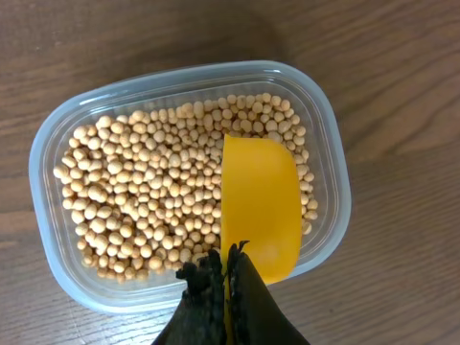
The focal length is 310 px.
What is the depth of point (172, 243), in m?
0.177
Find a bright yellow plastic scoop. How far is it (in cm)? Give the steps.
Location: (261, 191)
Endpoints: (221, 209), (300, 209)
Apparent span = 300 - 221 = 79 px
True span ≈ 3.0 cm
Distance = focal length * true span / apparent span = 310 * 3.0 / 79 = 11.8 cm
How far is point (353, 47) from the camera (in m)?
0.241
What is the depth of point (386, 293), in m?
0.243
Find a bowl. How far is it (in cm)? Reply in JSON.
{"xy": [160, 90], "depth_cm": 16.3}
